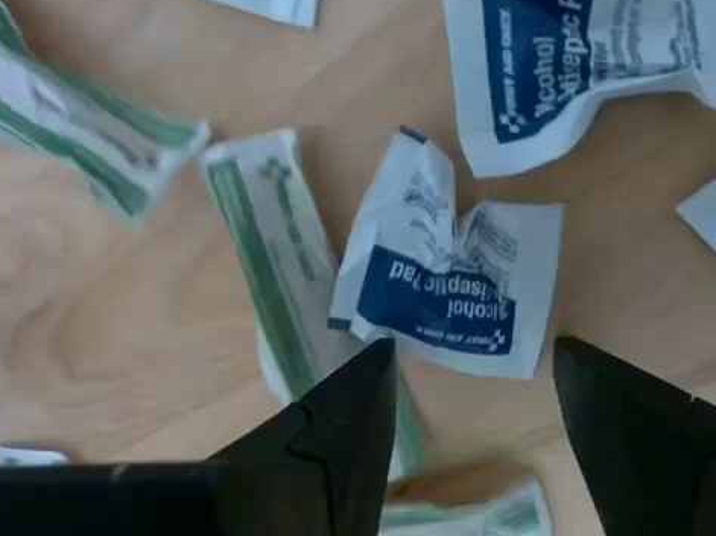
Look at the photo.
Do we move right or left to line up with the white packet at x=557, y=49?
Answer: Right
